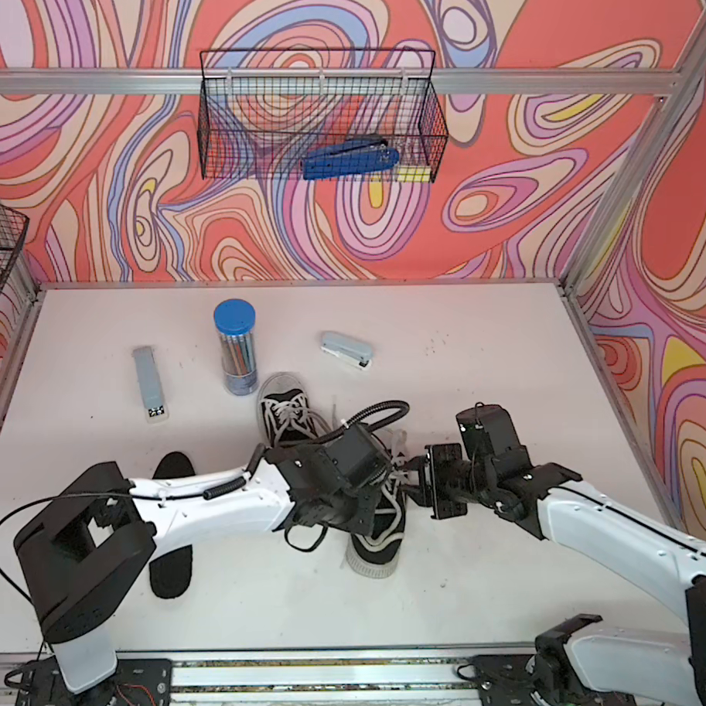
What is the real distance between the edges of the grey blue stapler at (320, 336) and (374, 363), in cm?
11.3
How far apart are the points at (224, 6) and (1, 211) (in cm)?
45.6
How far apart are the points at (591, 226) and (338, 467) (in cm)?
86.4
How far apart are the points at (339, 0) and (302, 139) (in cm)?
23.1
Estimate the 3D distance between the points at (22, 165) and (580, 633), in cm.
111.3
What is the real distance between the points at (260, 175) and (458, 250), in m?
0.457
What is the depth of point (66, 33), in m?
0.876
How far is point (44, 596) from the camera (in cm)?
45.4
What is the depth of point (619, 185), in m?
1.065
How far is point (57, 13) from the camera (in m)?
0.851
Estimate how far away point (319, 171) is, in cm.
84.8
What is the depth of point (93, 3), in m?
0.847
